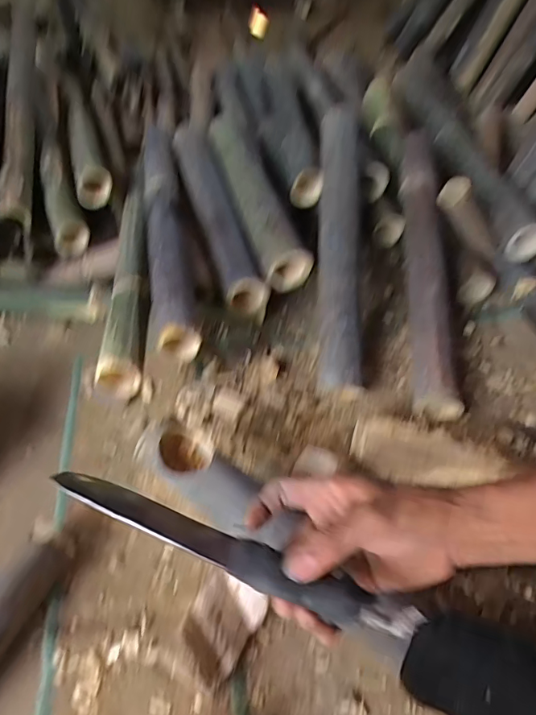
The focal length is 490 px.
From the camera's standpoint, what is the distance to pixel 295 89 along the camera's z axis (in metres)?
1.19

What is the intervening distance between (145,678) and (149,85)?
1473mm

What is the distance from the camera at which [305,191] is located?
3.068 feet

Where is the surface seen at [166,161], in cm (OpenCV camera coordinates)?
(-20.5, -39.7, 100.2)

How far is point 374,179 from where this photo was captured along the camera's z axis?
0.95m

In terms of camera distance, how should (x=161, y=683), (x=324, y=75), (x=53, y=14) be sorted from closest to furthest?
(x=161, y=683) < (x=324, y=75) < (x=53, y=14)

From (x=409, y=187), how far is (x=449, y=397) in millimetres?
465

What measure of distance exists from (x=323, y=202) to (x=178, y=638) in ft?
2.39

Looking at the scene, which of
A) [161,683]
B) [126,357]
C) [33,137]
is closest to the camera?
[161,683]

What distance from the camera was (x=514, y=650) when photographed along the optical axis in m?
0.45

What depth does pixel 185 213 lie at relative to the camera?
87.7cm

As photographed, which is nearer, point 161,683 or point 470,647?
point 470,647

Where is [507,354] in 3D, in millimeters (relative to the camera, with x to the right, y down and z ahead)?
(419, -5, 864)

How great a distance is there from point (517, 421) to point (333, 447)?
29.7 cm

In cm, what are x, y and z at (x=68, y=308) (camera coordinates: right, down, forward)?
(-33.6, -8.2, 83.4)

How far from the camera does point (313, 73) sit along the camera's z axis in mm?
1361

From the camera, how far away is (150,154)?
101.0 centimetres

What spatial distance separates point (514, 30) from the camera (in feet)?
5.87

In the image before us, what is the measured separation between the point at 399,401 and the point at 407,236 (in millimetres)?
355

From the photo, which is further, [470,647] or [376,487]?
[470,647]

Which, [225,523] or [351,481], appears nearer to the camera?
[351,481]

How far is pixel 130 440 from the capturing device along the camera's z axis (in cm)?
71.9

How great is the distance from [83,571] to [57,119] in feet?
3.23
